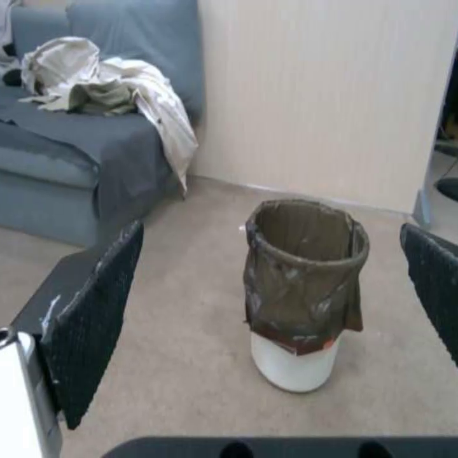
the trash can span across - 9.0 inches.
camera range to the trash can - 22.7 inches.
